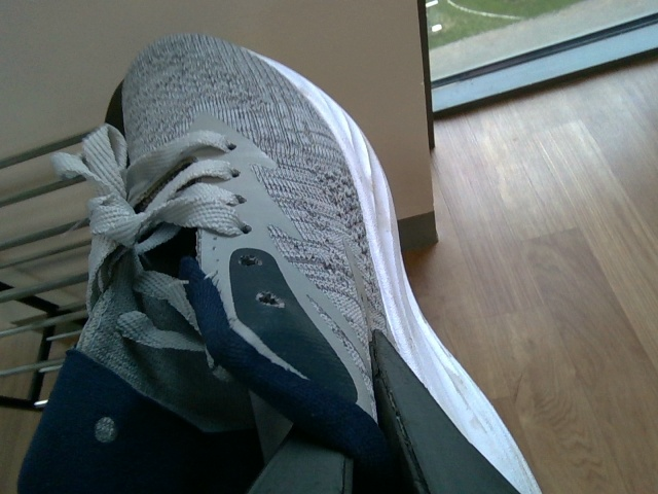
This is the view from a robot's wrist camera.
Kindly provide the distance between the surface at (x=509, y=214) and the surface at (x=599, y=197). A rough figure will do. Spell it out.
six inches
By what amount is the surface at (x=509, y=214) deeper than the surface at (x=133, y=288)? A rough figure will do. Spell it out.
twenty-six inches
What depth would a depth sensor at the camera report for the surface at (x=626, y=469)? A rough figure will do. Spell it out.
twenty-one inches
The surface at (x=190, y=141) and the surface at (x=229, y=15): which one is nearer to the camera?
the surface at (x=190, y=141)
